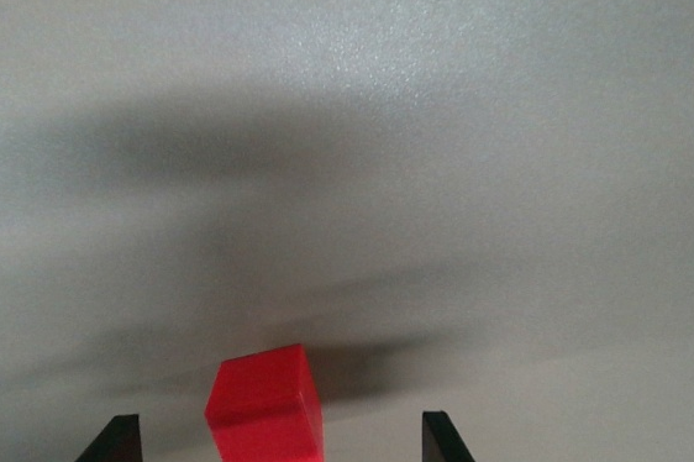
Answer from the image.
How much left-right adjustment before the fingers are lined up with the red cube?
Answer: Left: 0.6 cm.
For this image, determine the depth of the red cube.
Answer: 16.1 cm.
